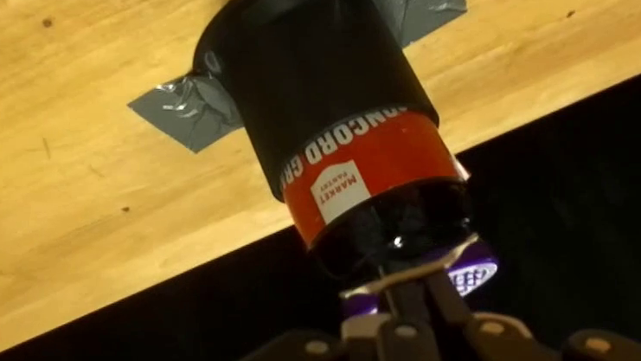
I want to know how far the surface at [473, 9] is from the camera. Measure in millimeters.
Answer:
Estimated at 346 mm.
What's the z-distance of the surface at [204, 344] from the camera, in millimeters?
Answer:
Maybe 776 mm.
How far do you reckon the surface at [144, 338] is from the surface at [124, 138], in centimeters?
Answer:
They're about 54.0 cm apart.
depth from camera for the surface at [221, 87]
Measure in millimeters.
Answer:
Depth: 307 mm.
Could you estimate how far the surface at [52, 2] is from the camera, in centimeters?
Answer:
22.5 cm or so.
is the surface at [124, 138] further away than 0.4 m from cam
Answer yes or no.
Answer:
No.
